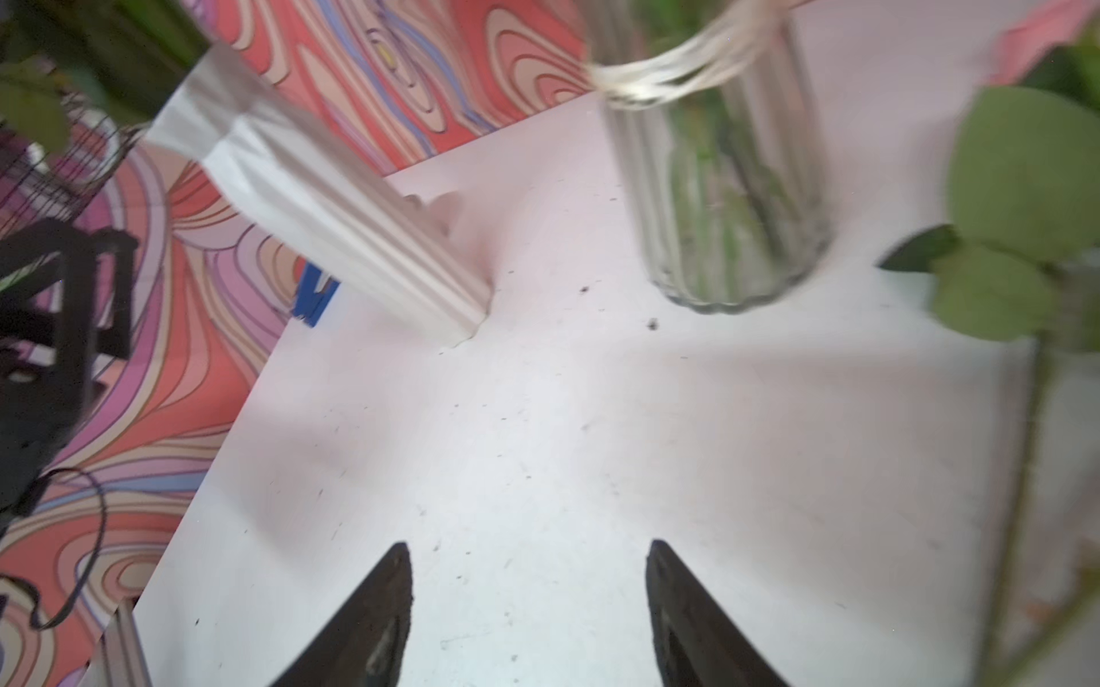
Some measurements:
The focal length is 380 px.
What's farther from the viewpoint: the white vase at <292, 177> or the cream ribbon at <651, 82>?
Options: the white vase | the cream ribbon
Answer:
the white vase
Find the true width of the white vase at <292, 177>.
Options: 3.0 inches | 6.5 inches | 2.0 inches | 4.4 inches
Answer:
3.0 inches
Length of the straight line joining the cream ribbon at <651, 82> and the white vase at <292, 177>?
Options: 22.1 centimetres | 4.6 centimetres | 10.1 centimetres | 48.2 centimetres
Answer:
22.1 centimetres
